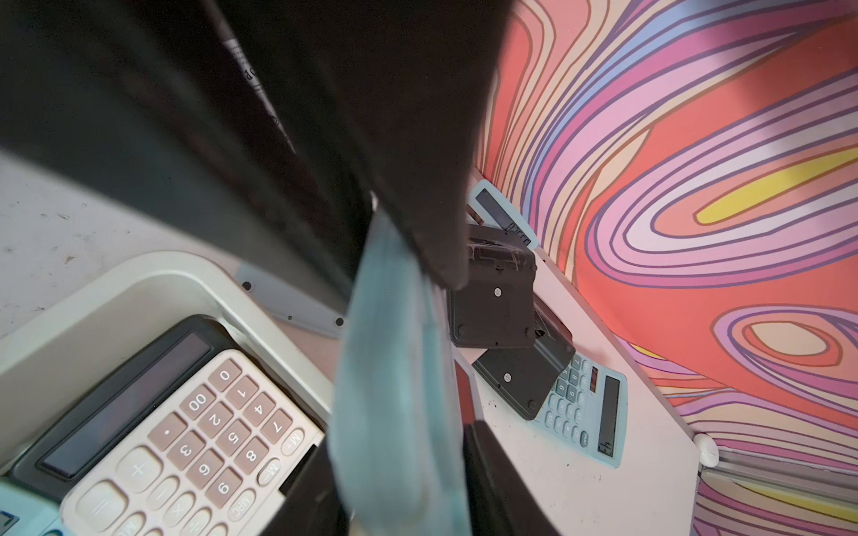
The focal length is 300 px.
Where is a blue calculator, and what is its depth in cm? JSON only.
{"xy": [582, 414], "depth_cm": 39.9}
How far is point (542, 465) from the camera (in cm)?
38.2
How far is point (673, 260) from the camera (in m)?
0.406
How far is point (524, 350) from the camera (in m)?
0.383
